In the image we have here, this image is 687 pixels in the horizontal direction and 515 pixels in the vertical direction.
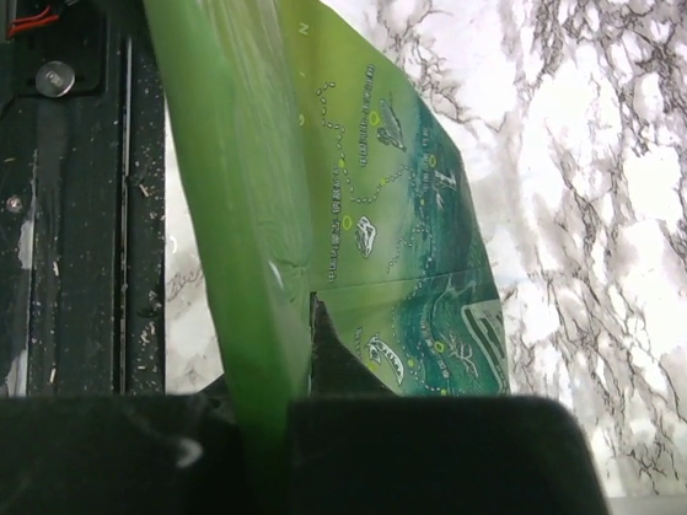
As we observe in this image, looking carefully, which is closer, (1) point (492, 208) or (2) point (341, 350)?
(2) point (341, 350)

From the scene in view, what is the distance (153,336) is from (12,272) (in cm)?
11.2

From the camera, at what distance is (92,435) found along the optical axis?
0.107ft

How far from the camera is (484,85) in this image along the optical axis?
367 mm

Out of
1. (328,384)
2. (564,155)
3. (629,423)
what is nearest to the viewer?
(328,384)

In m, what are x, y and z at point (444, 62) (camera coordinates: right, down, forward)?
(0.077, -0.150, 0.370)

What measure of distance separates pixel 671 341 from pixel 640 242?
0.230 feet

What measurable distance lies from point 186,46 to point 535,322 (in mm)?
324

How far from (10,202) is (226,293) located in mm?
362

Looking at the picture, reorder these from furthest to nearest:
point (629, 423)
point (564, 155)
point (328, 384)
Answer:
point (564, 155), point (629, 423), point (328, 384)

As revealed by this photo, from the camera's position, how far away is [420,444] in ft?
0.108

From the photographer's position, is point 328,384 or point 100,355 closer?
point 328,384

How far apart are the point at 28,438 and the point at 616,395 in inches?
14.62

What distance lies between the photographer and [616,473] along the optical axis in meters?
0.323

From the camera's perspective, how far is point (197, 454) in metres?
0.040

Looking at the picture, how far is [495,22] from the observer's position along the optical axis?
14.78 inches

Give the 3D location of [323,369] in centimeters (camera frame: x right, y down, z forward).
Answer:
(-0.4, 2.1, 9.2)

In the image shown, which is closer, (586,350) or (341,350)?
(341,350)

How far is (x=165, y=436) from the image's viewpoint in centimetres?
3.3

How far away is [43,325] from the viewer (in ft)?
1.103

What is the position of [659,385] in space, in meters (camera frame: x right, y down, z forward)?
(0.213, 0.086, 0.332)

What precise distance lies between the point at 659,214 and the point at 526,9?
7.32 inches

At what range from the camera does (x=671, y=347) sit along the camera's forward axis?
33.6 cm
